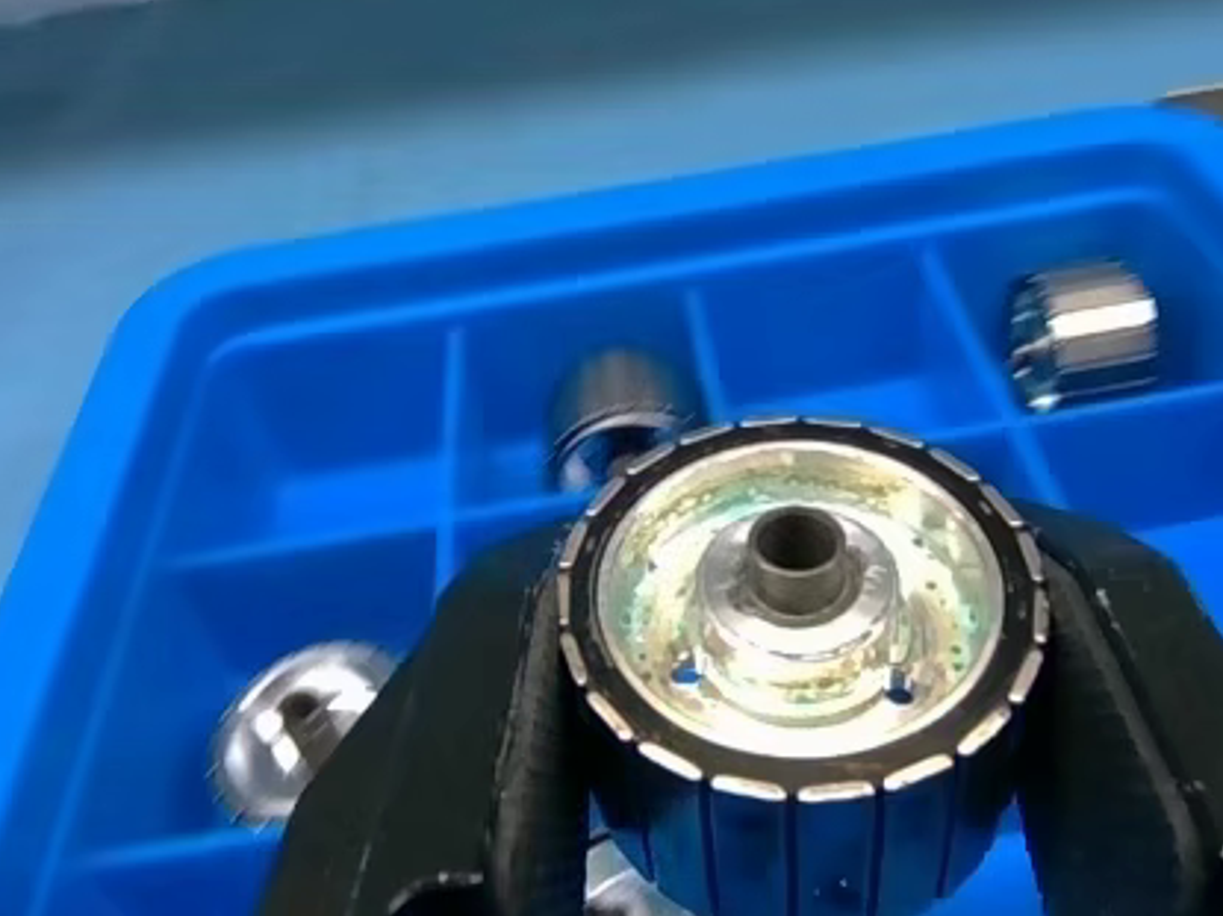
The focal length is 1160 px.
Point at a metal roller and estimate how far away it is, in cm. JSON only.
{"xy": [800, 602], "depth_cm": 8.6}
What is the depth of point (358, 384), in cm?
24.5
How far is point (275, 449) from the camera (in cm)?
24.9
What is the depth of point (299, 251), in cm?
23.8
